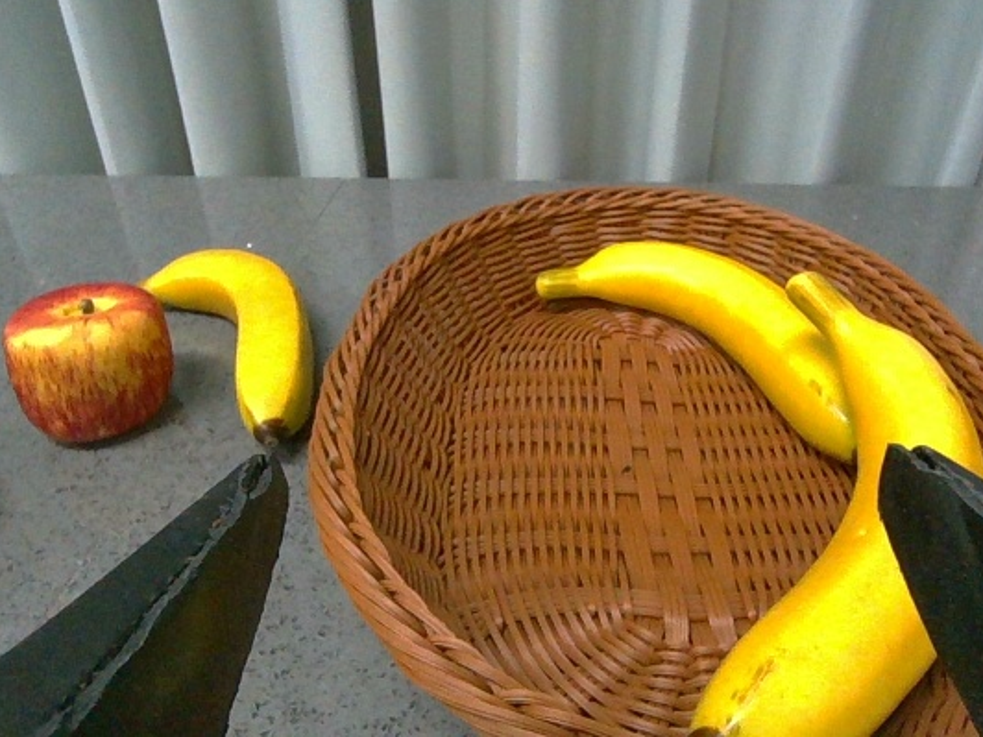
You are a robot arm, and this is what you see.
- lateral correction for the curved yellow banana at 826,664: right
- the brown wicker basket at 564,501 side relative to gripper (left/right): right
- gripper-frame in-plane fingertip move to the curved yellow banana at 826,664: 76 millimetres to the right, 105 millimetres down
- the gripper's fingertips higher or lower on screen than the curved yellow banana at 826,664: higher
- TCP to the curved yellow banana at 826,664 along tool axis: 41 millimetres
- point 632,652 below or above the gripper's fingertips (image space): below
